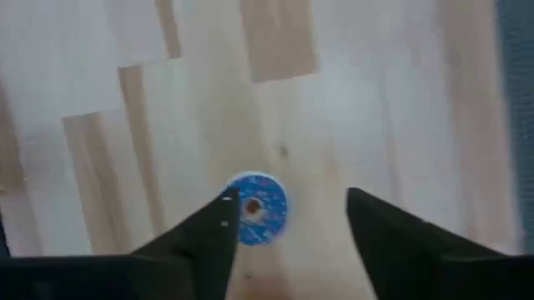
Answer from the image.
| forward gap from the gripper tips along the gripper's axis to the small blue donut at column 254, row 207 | 2 inches |
